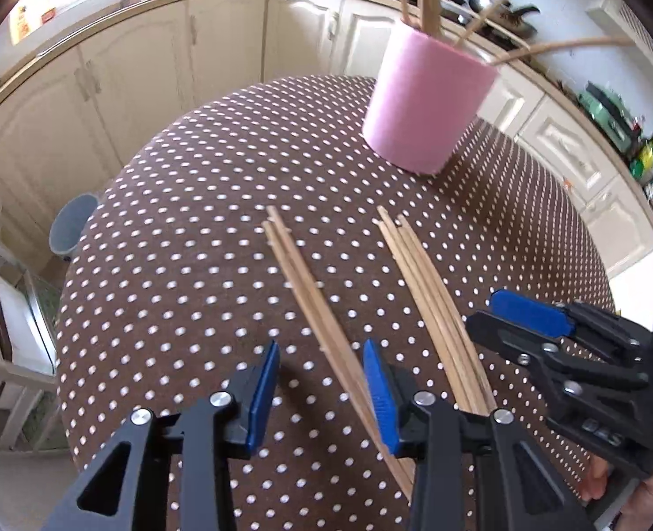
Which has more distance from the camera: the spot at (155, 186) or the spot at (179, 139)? the spot at (179, 139)
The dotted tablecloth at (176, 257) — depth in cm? about 15.9 centimeters
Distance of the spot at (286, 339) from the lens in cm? about 14.9 centimeters
